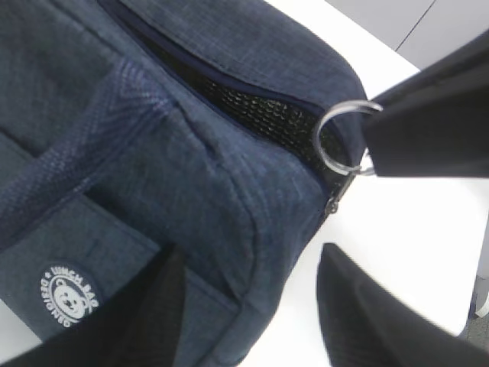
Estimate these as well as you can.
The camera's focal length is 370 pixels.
<question>Sideways, where's the round white logo at (71,293) compared to the fingertips, in cm? A rough figure will do.</question>
<answer>Left 8 cm</answer>
<question>I need the approach-axis distance from the fingertips to the round white logo at (71,293). Measure in cm. A rough figure will do.</question>
<answer>4 cm</answer>
<question>In the picture from the camera on the wrist, what's the up/down difference between the round white logo at (71,293) and the gripper's direction line, in cm? A rough figure will do.</question>
<answer>Down 4 cm</answer>
